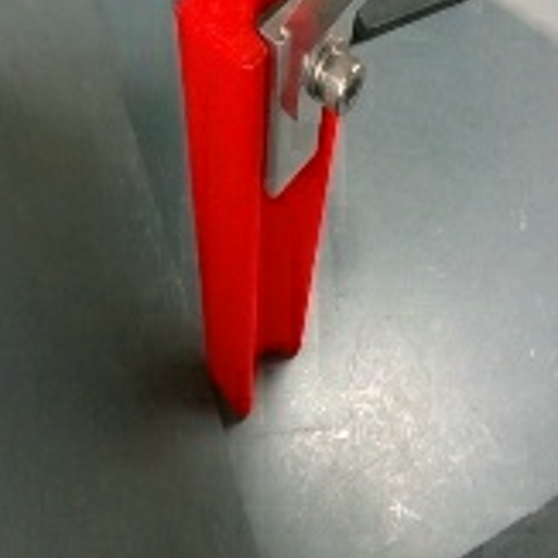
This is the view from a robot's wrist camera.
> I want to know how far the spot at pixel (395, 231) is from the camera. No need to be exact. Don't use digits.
Eleven inches.
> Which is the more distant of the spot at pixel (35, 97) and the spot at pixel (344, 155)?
The spot at pixel (344, 155).
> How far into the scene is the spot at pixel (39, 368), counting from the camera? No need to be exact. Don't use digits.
Seven inches.
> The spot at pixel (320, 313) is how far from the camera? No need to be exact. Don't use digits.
Ten inches.
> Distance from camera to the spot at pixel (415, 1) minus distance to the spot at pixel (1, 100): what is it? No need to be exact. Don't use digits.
Five inches.
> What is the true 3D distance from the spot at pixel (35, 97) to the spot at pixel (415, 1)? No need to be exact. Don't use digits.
Nine inches.
